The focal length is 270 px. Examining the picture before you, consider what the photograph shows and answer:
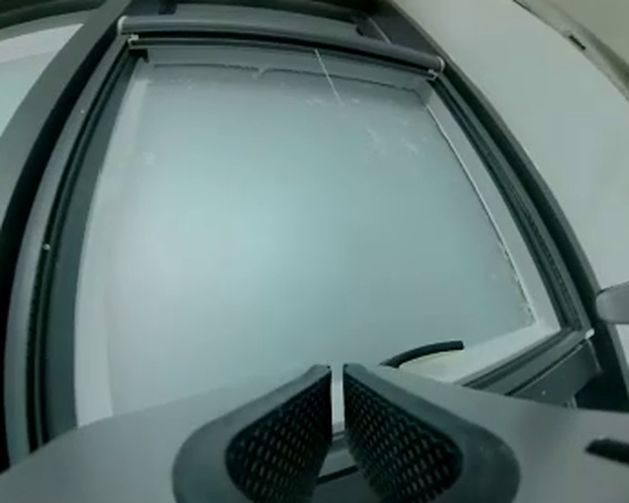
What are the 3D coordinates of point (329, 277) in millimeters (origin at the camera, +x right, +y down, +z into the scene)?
(21, 39, 397)

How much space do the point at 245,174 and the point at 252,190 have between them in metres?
0.04

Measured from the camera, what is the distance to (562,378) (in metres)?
0.33

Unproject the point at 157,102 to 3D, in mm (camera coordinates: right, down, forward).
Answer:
(-321, -296, 478)

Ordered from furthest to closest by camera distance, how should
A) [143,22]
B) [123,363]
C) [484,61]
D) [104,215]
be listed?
[484,61]
[143,22]
[104,215]
[123,363]

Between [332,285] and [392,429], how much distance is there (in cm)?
31.5

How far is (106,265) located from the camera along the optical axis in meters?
0.33

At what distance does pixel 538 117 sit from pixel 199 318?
2.516 feet

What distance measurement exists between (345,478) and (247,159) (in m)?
0.47

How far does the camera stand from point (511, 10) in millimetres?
446

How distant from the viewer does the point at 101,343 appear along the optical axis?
0.954ft

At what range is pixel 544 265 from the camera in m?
0.44

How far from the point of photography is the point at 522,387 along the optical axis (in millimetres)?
306

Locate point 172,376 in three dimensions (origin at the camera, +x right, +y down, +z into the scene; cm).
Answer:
(-17.0, 14.9, 29.8)

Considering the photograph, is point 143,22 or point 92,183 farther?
point 143,22

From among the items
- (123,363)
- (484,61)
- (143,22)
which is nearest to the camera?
(123,363)

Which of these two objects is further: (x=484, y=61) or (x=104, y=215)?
(x=484, y=61)

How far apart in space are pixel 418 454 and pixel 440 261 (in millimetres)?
434

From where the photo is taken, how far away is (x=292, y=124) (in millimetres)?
529

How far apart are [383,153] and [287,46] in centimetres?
34.1

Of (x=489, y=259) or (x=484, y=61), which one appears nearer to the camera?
(x=489, y=259)

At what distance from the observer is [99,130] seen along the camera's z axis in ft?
1.24

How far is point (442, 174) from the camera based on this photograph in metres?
0.57
